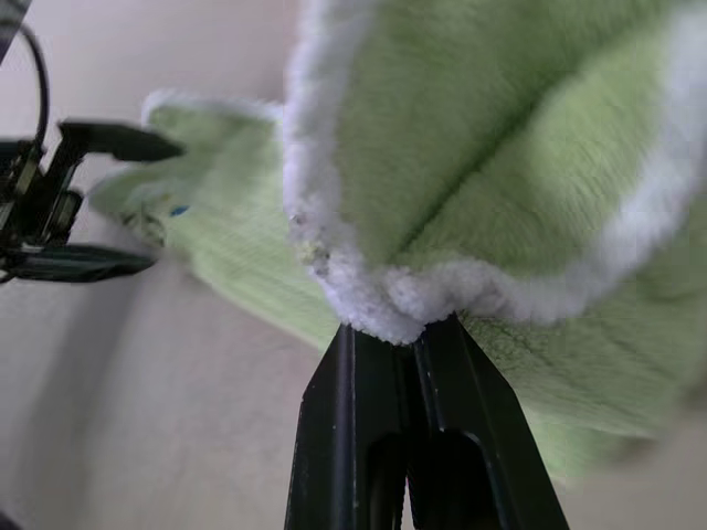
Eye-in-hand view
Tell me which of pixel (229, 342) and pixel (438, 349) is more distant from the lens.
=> pixel (229, 342)
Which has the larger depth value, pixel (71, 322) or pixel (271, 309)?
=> pixel (71, 322)
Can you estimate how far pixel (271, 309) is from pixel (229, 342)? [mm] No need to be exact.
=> 37mm
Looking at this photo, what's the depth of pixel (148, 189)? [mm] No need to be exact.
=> 284mm
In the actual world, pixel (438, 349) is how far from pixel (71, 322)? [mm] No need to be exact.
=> 337mm
